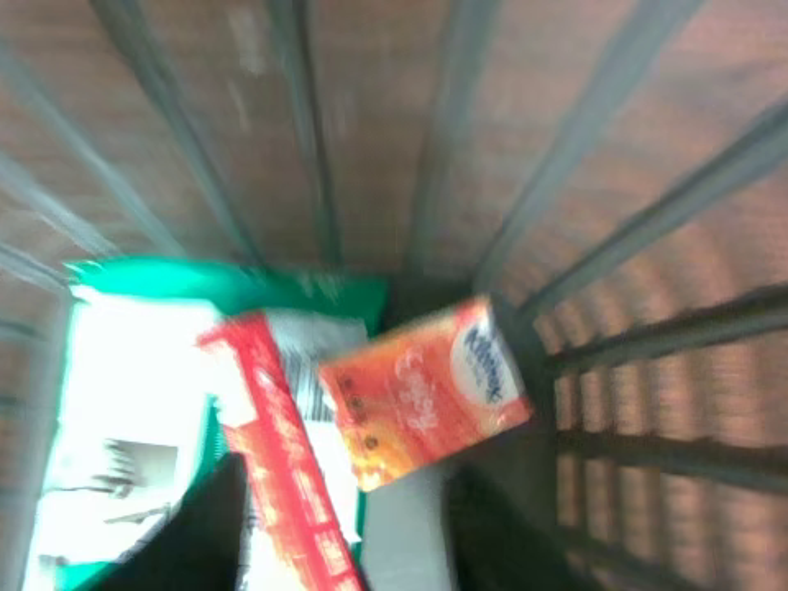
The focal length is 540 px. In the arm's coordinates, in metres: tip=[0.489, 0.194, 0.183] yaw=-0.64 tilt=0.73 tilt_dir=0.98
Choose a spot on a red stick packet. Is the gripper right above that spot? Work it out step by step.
Red stick packet: pixel (263, 426)
Where the gripper would land: (357, 463)
Error right in the picture: about -0.040 m
Error up in the picture: about 0.014 m
Picture right, in the arm's axes = (cos(yaw), sin(yaw)) = (cos(-0.64), sin(-0.64)) = (0.802, -0.597)
Picture up, in the arm's axes = (-sin(yaw), cos(yaw)) = (0.597, 0.802)
Move = error right * picture right + error up * picture up = -0.040 * (0.802, -0.597) + 0.014 * (0.597, 0.802) = (-0.024, 0.035) m
Goal = tip + move = (0.489, 0.194) + (-0.024, 0.035) = (0.465, 0.229) m
Length of the move = sqrt((-0.024)^2 + 0.035^2) = 0.042 m
Lined up (within 0.02 m)? 0.042 >= 0.02, so no
